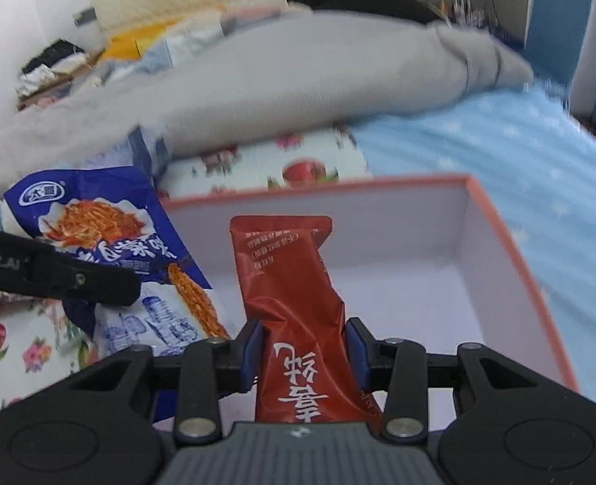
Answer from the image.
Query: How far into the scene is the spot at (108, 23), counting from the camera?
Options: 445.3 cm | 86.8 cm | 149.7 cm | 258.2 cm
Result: 149.7 cm
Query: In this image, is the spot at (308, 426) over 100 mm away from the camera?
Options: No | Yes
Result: No
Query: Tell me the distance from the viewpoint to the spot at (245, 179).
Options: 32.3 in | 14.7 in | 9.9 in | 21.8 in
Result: 21.8 in
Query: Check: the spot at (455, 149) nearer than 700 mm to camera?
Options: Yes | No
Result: Yes
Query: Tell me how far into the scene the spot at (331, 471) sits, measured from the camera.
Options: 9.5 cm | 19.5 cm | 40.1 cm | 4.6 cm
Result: 4.6 cm
